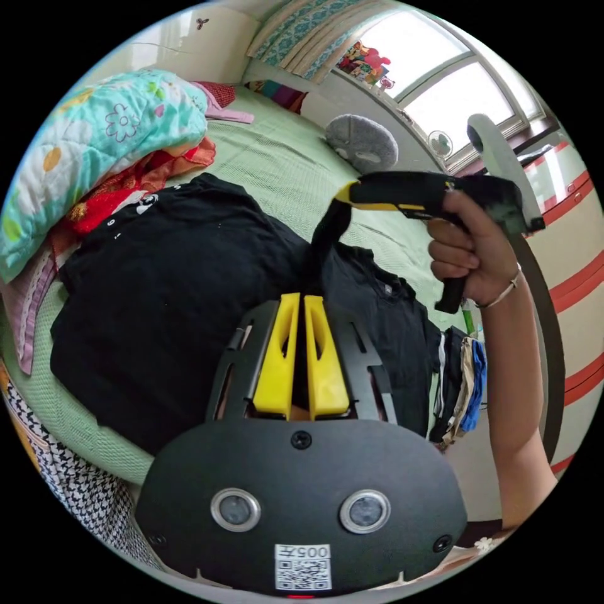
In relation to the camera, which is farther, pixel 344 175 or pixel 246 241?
pixel 344 175

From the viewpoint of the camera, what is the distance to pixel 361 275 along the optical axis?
0.345 metres

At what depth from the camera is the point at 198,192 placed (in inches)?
7.78

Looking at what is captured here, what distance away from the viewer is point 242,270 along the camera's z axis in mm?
204

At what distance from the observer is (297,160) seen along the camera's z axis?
16.52 inches

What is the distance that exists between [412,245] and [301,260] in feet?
2.262

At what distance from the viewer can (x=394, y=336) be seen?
363 mm

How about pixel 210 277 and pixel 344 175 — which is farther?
pixel 344 175

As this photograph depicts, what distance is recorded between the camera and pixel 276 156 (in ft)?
1.232

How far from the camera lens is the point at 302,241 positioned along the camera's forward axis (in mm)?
278

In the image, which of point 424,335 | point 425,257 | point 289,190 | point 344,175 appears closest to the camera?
point 289,190

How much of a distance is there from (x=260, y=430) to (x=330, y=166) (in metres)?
0.748

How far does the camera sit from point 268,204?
29.3cm

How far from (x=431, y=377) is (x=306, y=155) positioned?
2.564ft

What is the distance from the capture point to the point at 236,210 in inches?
8.94

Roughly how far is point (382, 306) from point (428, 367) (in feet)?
0.776

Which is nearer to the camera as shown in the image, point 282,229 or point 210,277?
point 210,277

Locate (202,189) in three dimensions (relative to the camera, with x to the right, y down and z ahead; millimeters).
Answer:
(-152, -174, 201)

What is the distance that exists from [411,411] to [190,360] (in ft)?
1.463

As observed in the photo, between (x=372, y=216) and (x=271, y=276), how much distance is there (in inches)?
19.57

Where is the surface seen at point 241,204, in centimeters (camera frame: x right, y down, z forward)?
(-9.7, -15.5, 23.1)

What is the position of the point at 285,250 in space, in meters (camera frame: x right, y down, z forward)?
(-0.027, -0.078, 0.238)

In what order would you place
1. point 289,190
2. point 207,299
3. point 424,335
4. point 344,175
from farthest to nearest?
point 344,175, point 424,335, point 289,190, point 207,299
